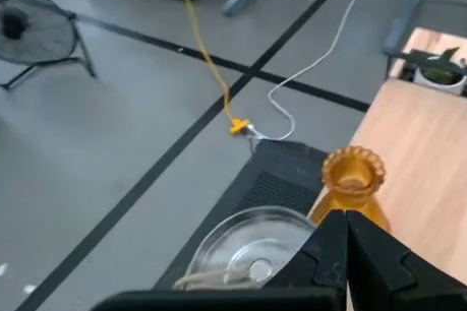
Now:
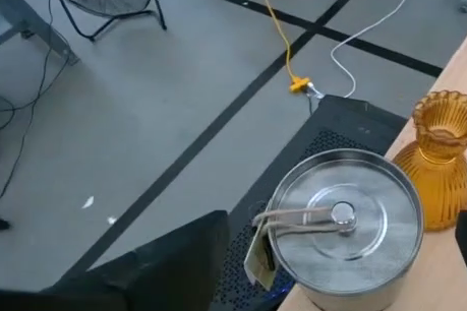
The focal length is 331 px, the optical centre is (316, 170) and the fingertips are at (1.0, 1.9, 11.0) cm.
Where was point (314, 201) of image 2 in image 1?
[235, 260]
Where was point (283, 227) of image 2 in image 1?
[204, 289]
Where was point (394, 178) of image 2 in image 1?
[309, 229]
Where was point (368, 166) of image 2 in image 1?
[285, 220]
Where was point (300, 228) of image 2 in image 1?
[221, 287]
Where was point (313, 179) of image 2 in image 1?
[234, 238]
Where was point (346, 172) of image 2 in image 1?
[264, 227]
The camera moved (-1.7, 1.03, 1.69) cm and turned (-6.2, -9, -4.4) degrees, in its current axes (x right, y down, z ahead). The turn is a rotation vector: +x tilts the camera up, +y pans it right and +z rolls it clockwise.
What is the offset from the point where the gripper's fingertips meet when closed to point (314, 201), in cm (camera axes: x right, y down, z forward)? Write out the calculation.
In image 1: (235, 260)
Lens distortion: small
Corrected for the turn = (235, 260) rotated by (6.2, 9, 4.4) degrees = (285, 216)
Shift in x = 285 - 314 = -29 px
Pixels from centre = 285 - 316 = -31 px
Depth = (focal length × move right - pixels from centre × move ahead) / shift = (331 × (-1.7) - (-31) × 1.69) / (-29) = (-562.7 - (-52.39)) / (-29) = -510.31 / (-29) = 17.6 cm
Right of the camera = (x - centre x) × depth / focal length = (314 - 316) × 17.6 / 331 = -0.1 cm
Down from the camera = (y - centre y) × depth / focal length = (201 - 170) × 17.6 / 331 = 1.6 cm
From the fingertips = (right, down, depth) - fingertips = (-0.1, 1.6, 17.6) - (1.0, 1.9, 11.0) = (-1.1, -0.3, 6.6) cm
Between the fingers? no
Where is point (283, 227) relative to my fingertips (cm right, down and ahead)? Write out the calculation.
In image 1: (204, 289)
Lens distortion: small
Corrected for the turn = (204, 289) rotated by (6.2, 9, 4.4) degrees = (255, 240)
Shift in x = 255 - 283 = -28 px
Pixels from centre = 255 - 316 = -61 px
Depth = (focal length × move right - pixels from centre × move ahead) / shift = (331 × (-1.7) - (-61) × 1.69) / (-28) = (-562.7 - (-103.09)) / (-28) = -459.61 / (-28) = 16.4 cm
Right of the camera = (x - centre x) × depth / focal length = (283 - 316) × 16.4 / 331 = -1.6 cm
Down from the camera = (y - centre y) × depth / focal length = (227 - 170) × 16.4 / 331 = 2.8 cm
From the fingertips = (right, down, depth) - fingertips = (-1.6, 2.8, 16.4) - (1.0, 1.9, 11.0) = (-2.6, 0.9, 5.4) cm
Between the fingers? no
